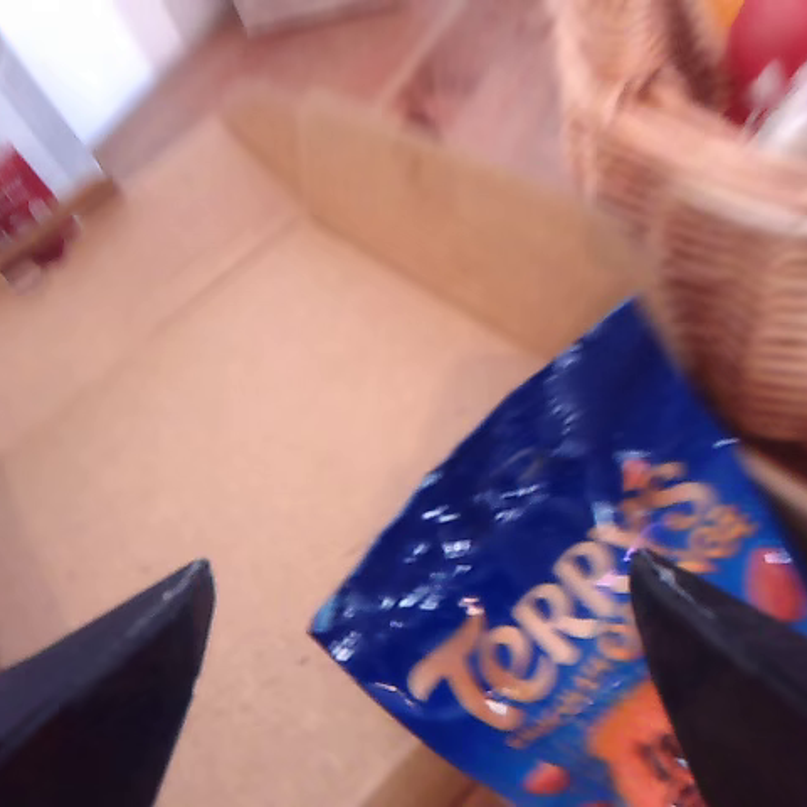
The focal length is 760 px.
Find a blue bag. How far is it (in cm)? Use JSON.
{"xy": [569, 553], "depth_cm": 18.5}
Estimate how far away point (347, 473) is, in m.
0.249
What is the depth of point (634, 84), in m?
0.204
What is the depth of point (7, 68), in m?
0.366
